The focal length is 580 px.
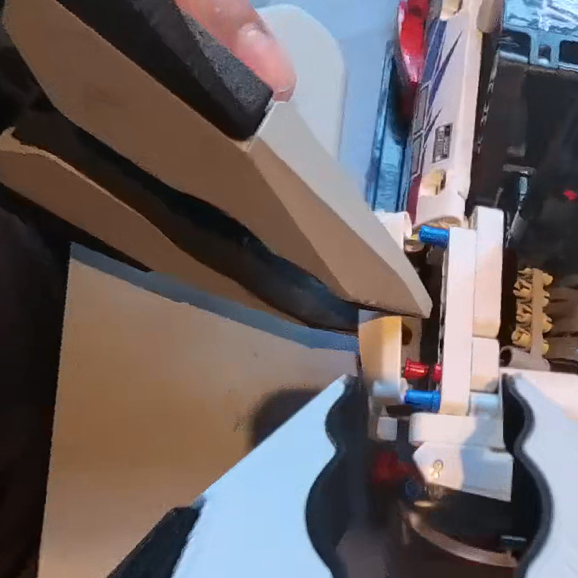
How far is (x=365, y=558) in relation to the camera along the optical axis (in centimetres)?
17.2

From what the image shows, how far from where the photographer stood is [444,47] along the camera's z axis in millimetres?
201

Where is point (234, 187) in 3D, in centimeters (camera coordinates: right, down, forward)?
(-0.9, -1.9, 13.6)

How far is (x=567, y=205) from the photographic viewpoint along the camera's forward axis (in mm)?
148

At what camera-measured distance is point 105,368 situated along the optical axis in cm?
20.9

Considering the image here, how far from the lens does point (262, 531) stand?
85 mm

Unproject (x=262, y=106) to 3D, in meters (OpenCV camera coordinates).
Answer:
(-0.003, -0.033, 0.129)

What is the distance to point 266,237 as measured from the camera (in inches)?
5.64

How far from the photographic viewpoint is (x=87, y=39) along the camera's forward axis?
12.3cm

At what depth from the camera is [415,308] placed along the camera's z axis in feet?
0.504

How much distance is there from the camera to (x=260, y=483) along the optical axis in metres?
0.097
